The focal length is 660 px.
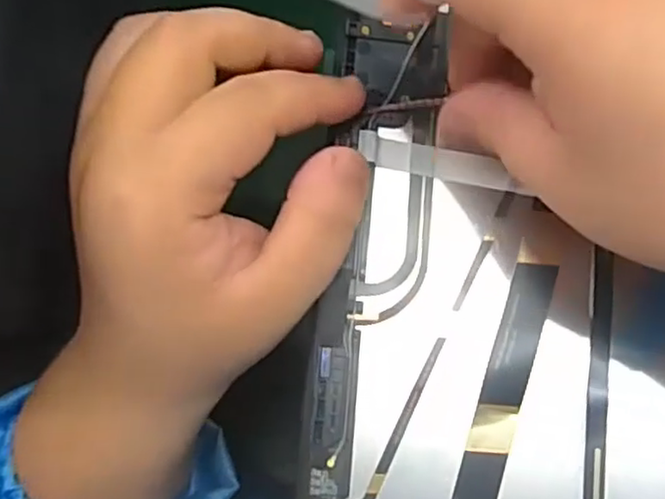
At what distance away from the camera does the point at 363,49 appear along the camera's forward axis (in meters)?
0.222

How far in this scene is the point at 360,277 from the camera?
204 mm

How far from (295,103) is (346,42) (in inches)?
1.54

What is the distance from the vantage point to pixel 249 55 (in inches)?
8.13

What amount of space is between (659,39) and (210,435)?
243mm

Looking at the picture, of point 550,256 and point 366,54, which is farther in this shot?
point 366,54

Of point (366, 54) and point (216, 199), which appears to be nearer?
point (216, 199)

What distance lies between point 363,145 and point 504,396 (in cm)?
8.9

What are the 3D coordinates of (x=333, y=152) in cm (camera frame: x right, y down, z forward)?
(0.2, -2.6, 19.1)

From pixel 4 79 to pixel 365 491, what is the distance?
0.482 ft

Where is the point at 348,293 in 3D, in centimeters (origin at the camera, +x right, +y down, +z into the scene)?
(0.6, 1.4, 20.1)

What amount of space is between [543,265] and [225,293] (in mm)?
96

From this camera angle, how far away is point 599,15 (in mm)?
133

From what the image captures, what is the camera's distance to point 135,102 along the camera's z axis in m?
0.191

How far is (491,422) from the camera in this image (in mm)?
191

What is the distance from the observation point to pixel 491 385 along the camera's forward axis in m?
0.194

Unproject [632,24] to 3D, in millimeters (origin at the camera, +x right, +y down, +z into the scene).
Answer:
(60, -44, 131)

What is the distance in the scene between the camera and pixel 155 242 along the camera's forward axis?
0.601ft

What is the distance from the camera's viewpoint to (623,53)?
5.20 inches
